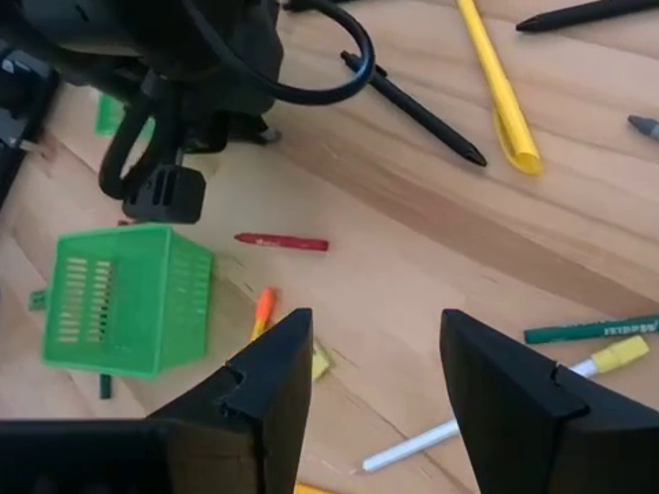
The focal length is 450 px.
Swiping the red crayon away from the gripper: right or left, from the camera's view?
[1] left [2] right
1
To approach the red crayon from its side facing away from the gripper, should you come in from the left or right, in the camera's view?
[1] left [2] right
1
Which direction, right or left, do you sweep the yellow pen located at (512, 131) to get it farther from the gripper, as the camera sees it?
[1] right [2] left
1
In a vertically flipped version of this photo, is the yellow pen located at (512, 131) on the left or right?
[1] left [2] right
2
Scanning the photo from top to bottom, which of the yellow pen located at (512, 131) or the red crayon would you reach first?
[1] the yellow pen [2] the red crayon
1
